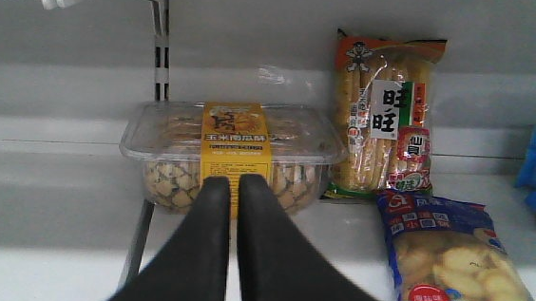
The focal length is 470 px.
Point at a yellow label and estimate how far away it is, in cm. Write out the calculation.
Pixel: (235, 152)
Opposite edges: (201, 160), (271, 160)
Span in pixels = 271 - 201 = 70 px
True span ≈ 7.1 cm
Depth = focal length × true span / span in pixels = 470 × 7.1 / 70 = 47.7 cm
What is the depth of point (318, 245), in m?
0.479
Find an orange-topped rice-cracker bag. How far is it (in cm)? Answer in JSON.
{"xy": [389, 119], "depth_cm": 55.5}
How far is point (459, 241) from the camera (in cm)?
43.5
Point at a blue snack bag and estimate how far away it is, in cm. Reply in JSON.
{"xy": [450, 254], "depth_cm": 41.9}
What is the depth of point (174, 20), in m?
0.586
